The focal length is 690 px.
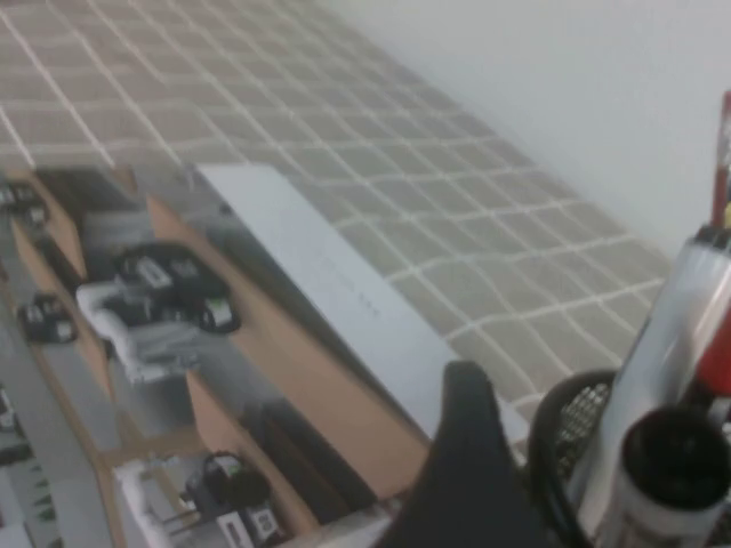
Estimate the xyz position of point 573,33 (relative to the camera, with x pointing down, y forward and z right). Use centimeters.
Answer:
(-19.6, 54.9, 17.1)

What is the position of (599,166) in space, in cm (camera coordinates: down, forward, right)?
(-9.1, 54.7, 19.1)

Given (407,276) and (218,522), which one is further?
(407,276)

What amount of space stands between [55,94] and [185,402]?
0.887ft

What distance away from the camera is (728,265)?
0.146 meters

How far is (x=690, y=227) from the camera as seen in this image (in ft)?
1.641

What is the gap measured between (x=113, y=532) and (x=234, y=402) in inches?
2.33

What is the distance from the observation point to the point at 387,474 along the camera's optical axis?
0.225 meters

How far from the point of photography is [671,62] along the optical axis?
49.4 centimetres

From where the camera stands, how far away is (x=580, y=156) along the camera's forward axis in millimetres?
558

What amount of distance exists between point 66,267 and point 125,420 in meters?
0.077

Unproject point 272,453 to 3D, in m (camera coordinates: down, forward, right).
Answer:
(0.054, 0.216, -0.026)

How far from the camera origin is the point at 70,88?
1.385 feet

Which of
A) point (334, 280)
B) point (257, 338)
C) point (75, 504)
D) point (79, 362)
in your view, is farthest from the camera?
point (334, 280)

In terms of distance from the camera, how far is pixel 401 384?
0.863 feet

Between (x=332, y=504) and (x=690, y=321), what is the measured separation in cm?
11.5

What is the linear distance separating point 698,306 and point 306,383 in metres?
0.138

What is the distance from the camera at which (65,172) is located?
312mm

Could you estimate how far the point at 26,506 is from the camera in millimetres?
179

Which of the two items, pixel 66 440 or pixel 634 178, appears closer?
pixel 66 440

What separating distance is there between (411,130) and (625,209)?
0.575ft

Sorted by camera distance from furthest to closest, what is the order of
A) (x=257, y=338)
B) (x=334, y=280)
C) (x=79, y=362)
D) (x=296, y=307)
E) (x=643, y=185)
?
(x=643, y=185)
(x=334, y=280)
(x=296, y=307)
(x=257, y=338)
(x=79, y=362)

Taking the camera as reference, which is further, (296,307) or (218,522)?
(296,307)
